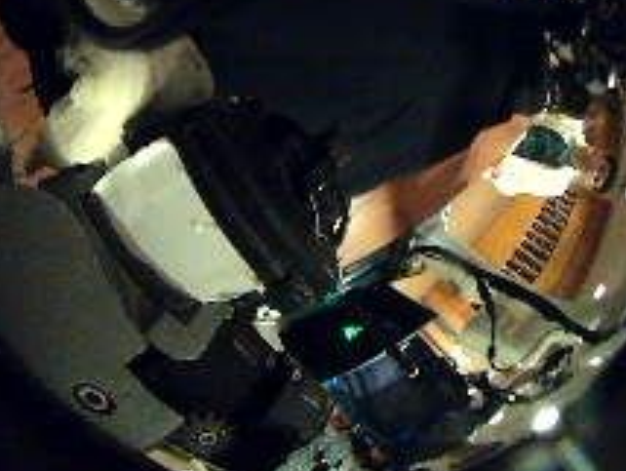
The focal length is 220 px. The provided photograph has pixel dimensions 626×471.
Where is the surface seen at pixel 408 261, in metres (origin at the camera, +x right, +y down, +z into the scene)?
(0.246, 0.088, 0.618)

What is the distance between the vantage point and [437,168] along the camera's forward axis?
0.972ft

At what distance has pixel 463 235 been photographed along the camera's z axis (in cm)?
330.7

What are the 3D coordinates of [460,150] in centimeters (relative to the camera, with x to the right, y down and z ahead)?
(23.2, -10.3, 29.7)

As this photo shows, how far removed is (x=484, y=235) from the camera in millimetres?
4208

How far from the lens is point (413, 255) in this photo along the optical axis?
1.967ft

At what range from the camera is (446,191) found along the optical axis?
1.185 feet

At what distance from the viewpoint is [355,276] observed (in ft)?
1.76

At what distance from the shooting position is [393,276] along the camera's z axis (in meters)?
0.66

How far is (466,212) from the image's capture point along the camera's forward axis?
2759 mm

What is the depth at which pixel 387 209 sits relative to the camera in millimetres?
298
